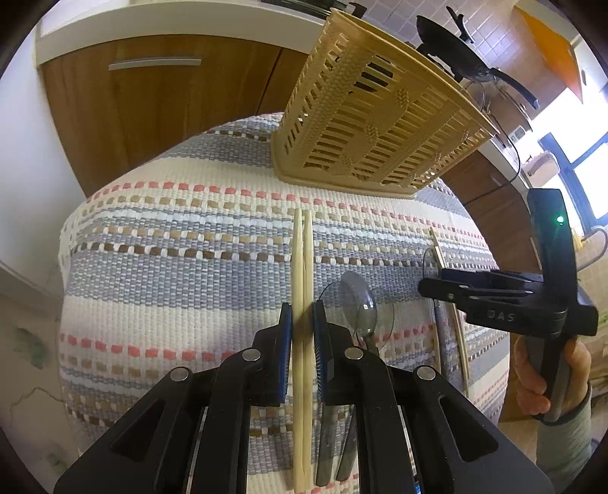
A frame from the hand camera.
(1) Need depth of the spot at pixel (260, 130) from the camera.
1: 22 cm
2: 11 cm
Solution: 1: 22 cm
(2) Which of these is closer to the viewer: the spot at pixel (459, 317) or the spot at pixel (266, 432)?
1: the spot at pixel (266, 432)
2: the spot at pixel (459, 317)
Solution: 1: the spot at pixel (266, 432)
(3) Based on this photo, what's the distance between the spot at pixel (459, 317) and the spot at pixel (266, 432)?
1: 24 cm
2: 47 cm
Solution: 1: 24 cm
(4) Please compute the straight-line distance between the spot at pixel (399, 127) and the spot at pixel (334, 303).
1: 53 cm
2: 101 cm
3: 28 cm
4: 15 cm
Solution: 4: 15 cm
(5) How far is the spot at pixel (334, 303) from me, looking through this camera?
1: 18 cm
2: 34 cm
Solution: 1: 18 cm
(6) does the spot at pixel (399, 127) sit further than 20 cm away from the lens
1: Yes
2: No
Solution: 2: No
